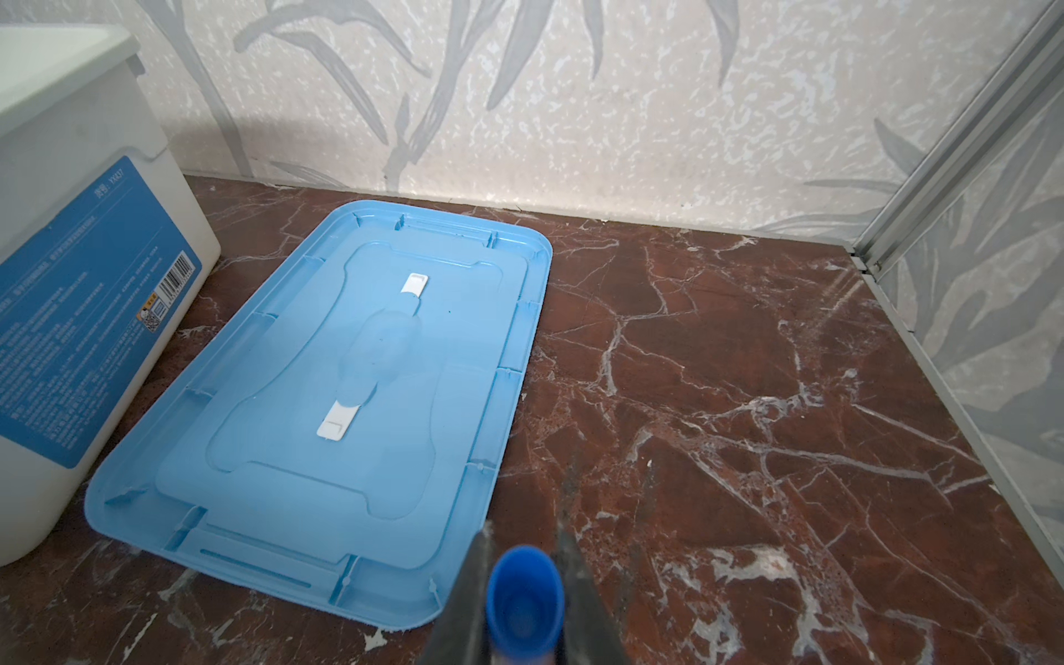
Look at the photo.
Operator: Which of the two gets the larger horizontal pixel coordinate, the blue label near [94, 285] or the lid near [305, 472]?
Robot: The lid.
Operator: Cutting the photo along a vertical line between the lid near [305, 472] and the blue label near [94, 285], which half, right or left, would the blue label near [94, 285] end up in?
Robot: Left.
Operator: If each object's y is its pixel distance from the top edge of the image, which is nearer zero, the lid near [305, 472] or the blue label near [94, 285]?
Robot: The blue label.
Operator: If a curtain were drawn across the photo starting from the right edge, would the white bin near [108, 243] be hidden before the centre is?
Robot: No.
